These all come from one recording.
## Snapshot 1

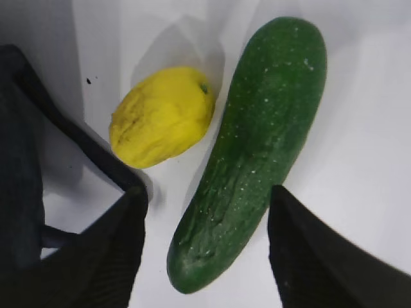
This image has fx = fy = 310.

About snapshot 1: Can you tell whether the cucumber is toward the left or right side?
Right
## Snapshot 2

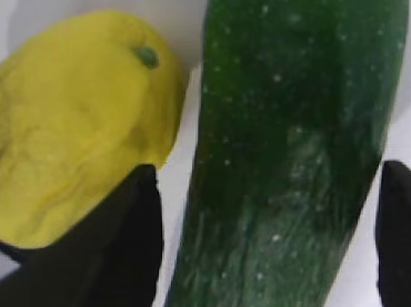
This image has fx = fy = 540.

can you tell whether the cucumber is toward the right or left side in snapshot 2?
Right
